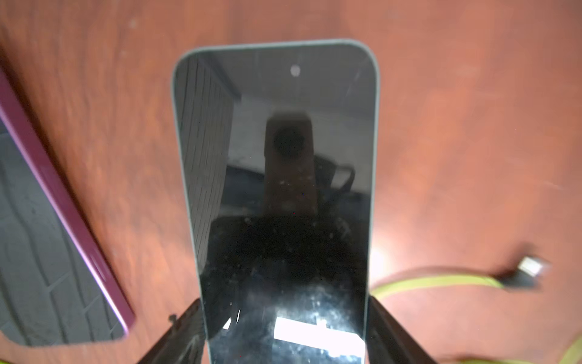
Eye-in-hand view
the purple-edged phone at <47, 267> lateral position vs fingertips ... Left 5.0 in
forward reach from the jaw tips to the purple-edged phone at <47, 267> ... 0.6 in
